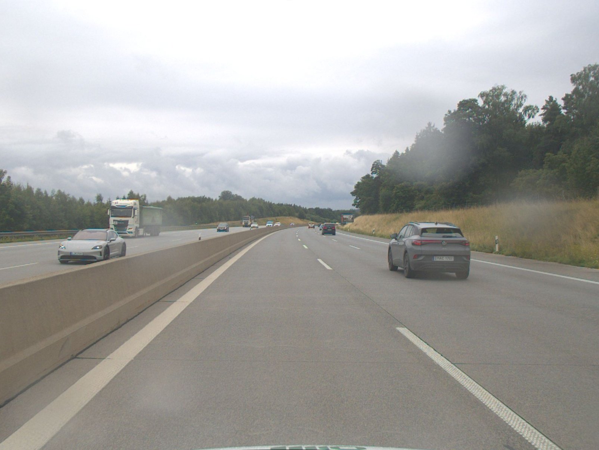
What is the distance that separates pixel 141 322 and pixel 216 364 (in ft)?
9.76

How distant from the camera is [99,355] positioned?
6.89 meters

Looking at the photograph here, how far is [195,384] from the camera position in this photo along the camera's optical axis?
5747 mm

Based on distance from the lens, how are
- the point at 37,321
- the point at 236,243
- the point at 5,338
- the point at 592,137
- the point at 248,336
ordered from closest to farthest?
the point at 5,338
the point at 37,321
the point at 248,336
the point at 236,243
the point at 592,137

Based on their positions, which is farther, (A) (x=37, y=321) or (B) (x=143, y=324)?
(B) (x=143, y=324)

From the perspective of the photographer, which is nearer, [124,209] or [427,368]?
[427,368]

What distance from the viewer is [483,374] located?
6.30 metres

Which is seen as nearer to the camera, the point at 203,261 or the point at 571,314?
the point at 571,314

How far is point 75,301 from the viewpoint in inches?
281

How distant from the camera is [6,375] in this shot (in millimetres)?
5044

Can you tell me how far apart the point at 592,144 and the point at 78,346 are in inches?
2214

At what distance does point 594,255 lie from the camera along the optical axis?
88.5 feet

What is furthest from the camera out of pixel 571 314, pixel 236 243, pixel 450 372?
pixel 236 243

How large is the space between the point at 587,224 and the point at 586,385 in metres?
33.6

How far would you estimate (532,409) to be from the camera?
16.8ft

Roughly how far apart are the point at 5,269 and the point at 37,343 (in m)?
18.1

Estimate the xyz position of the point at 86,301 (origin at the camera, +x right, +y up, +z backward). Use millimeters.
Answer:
(-2669, -916, -7528)

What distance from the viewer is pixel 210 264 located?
20631 millimetres

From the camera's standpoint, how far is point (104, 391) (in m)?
5.42

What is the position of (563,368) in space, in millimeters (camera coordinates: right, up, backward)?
(2915, -1500, -6739)

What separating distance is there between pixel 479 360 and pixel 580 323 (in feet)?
12.5

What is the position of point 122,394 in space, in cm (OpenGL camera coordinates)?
(-156, -142, -530)

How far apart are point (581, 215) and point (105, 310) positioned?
36587 mm
